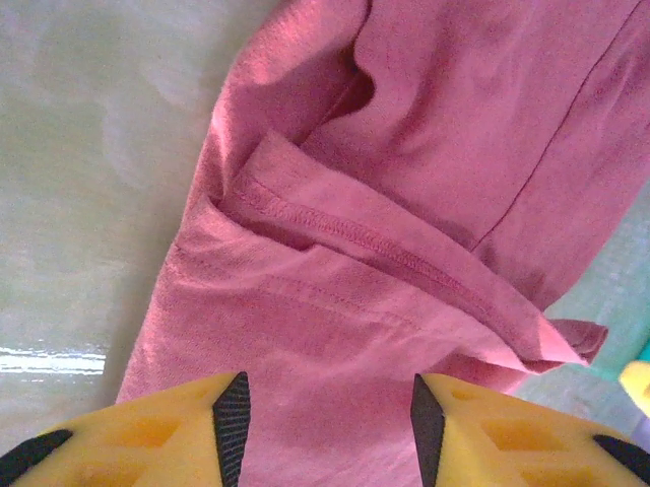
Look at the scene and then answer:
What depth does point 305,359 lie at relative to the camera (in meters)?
0.152

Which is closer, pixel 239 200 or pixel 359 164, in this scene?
pixel 239 200

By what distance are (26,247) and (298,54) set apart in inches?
3.62

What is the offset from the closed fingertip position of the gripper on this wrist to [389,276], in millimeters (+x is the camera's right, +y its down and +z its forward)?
(23, -17, 55)

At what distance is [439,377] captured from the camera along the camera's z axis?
0.086 meters

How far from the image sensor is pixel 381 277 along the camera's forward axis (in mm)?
150

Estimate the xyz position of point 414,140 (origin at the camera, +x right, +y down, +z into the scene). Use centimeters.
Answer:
(3.3, -3.8, 14.7)

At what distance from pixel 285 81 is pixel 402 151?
51mm

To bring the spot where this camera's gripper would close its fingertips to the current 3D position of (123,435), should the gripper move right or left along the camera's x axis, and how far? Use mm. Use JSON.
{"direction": "left", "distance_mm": 35}

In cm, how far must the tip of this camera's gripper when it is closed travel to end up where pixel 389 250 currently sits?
6.6

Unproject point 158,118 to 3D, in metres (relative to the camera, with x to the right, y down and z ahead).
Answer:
(-0.046, -0.035, 0.111)

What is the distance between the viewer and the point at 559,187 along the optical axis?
20.7cm

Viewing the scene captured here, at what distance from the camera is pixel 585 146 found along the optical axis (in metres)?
0.208

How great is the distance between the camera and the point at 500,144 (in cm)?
17.7

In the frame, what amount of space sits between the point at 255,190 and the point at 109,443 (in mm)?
72

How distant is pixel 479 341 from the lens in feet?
0.608

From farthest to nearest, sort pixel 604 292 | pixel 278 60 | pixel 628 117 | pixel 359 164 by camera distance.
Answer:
pixel 604 292 → pixel 628 117 → pixel 359 164 → pixel 278 60

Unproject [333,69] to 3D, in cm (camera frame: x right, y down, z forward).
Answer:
(0.3, -5.5, 12.6)

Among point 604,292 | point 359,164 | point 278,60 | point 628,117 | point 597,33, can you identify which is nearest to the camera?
point 278,60

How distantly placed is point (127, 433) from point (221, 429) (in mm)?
18

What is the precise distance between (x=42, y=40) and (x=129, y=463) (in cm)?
9.4

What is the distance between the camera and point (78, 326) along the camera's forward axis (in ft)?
0.398

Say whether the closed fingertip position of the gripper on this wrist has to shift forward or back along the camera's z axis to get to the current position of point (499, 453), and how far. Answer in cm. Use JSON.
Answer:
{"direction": "back", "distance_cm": 3.6}

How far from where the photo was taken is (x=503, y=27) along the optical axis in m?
0.148

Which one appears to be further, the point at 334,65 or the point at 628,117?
the point at 628,117

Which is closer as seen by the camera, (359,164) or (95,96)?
(95,96)

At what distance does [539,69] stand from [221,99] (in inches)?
5.75
